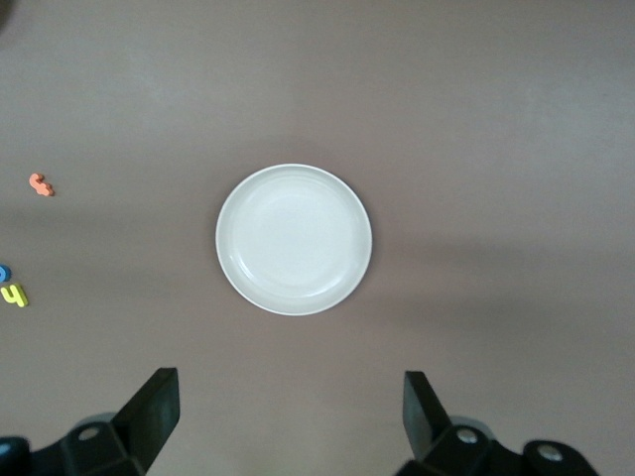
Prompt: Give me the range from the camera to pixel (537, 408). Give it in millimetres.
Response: 554

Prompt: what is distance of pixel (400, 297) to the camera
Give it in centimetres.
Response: 52.7

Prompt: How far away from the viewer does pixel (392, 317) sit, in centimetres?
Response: 53.3

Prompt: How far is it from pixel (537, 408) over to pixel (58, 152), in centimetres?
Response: 75.4

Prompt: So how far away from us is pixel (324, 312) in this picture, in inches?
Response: 21.1

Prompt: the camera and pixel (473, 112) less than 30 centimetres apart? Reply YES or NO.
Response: NO

